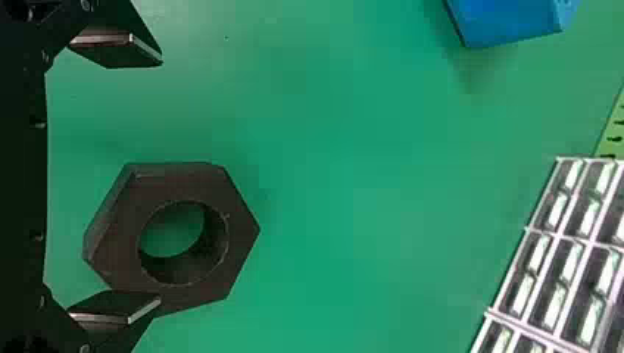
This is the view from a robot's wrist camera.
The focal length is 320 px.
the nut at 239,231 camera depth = 0.201 metres
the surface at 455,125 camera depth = 0.409 metres
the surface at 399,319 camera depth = 0.397 metres
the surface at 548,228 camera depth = 0.529 metres
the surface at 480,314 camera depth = 0.514 metres
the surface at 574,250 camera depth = 0.489 metres
